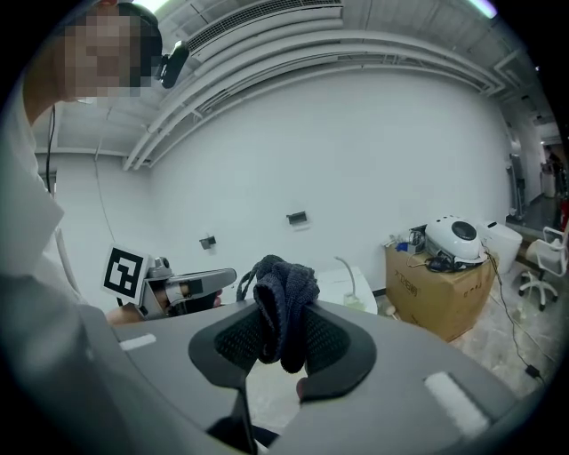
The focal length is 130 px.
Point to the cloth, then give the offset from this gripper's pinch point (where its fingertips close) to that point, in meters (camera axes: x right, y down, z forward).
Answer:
(283,304), offset (0.006, -0.001, -0.019)

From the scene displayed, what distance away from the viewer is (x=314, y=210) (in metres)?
1.286

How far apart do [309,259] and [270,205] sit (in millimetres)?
696

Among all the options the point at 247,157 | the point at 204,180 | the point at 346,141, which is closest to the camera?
the point at 346,141

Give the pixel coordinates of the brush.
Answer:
(351, 283)

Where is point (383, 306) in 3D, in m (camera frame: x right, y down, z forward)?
(1.047, 0.798, 1.115)

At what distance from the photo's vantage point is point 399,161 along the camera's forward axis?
38.97 inches

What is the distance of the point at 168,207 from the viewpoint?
1688 mm

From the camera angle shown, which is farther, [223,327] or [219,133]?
[219,133]

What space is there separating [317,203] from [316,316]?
1.268m

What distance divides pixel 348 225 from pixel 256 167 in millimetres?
1107

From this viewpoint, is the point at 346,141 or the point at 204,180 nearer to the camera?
the point at 346,141

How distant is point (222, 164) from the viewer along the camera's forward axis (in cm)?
138.6

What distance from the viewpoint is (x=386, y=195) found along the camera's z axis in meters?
1.091

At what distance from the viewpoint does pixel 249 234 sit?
4.849ft

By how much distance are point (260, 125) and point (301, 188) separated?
0.842m

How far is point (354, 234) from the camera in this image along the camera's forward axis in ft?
4.070

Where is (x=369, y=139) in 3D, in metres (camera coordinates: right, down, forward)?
(0.826, -0.894, 1.026)

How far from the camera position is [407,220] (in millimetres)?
1076
